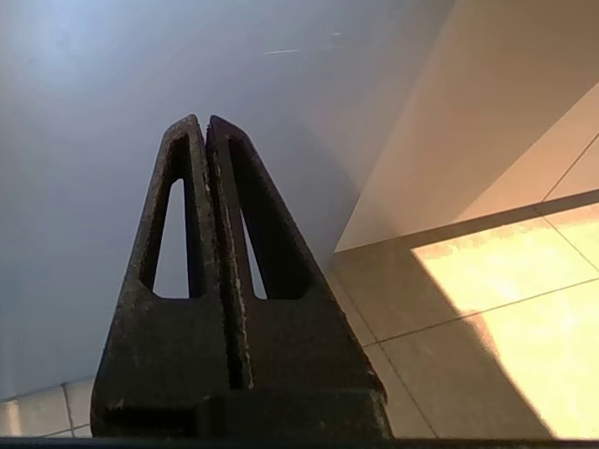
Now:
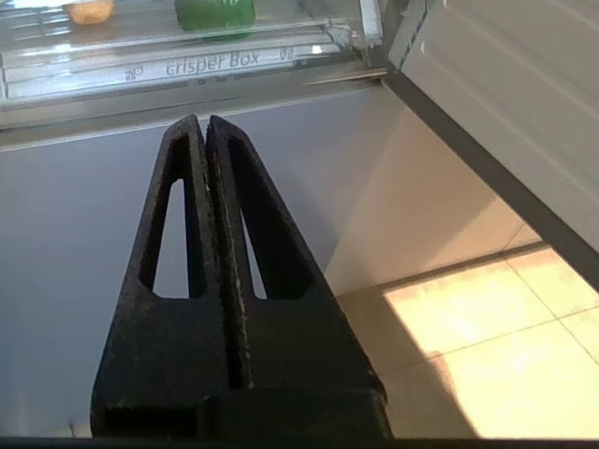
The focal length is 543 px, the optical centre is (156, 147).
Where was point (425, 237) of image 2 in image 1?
[464, 174]
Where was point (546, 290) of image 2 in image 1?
[590, 248]
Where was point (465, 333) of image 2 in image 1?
[503, 291]
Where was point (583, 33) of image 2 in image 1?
out of view
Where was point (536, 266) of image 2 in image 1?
[577, 223]
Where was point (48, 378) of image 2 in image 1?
[34, 321]
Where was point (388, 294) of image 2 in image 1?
[415, 249]
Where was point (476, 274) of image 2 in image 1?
[511, 230]
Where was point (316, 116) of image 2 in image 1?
out of view
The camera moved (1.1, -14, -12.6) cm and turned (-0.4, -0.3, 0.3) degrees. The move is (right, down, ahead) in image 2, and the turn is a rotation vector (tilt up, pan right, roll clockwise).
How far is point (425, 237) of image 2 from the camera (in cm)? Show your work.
Same point in image 1: (464, 174)
Lens distortion: small
Corrected for the turn = (464, 174) rotated by (0.4, 0.3, -0.3) degrees = (468, 169)
Shift in y = 169 - 237 = -68 px
Pixels from centre = 169 - 147 = 22 px
Depth = (focal length × move down - pixels from centre × move ahead) / shift = (543 × (-14) - 22 × (-12.6)) / (-68) = (-7602 - (-277.2)) / (-68) = -7324.8 / (-68) = 107.7 cm
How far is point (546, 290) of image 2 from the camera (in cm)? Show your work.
Same point in image 1: (590, 248)
Lens distortion: too large to triangulate
Depth ≈ 128.7 cm
